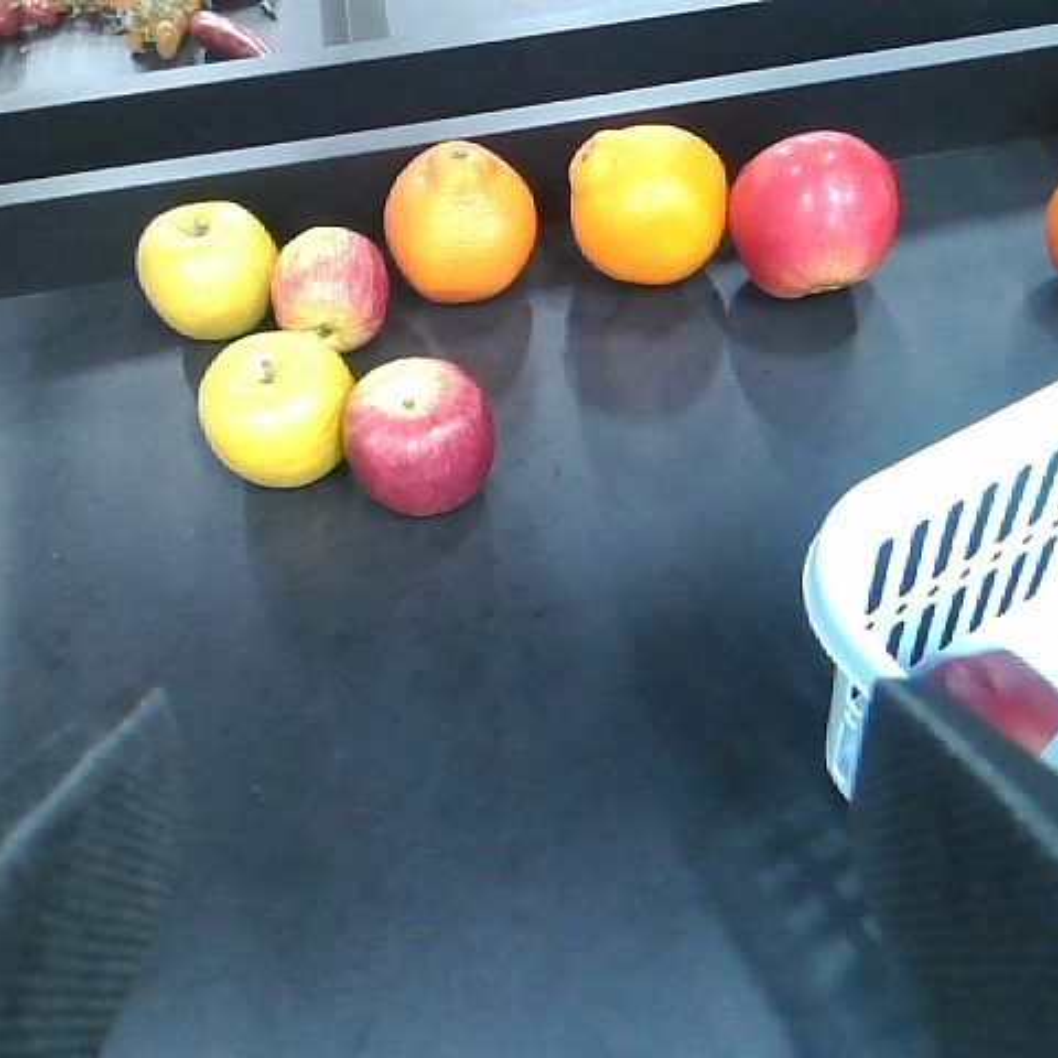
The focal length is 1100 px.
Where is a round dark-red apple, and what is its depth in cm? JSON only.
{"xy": [814, 203], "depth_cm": 59.8}
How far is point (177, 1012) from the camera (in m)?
0.427
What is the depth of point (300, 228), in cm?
71.8
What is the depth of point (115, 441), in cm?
62.8
